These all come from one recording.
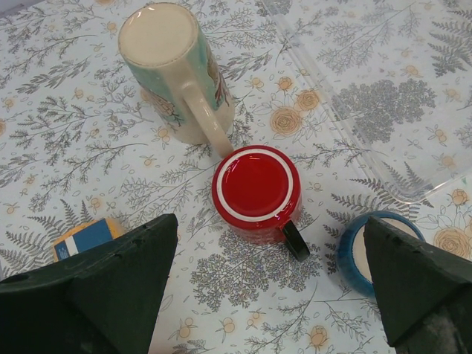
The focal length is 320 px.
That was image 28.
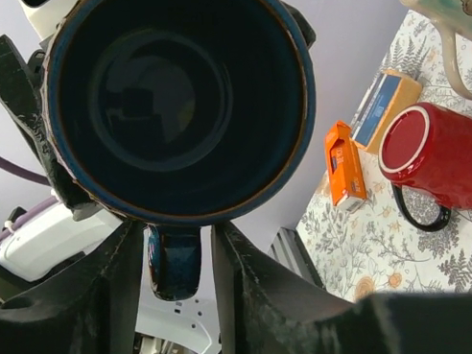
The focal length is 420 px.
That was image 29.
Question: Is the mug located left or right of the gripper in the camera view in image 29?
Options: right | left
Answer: right

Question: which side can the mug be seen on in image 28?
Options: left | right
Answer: left

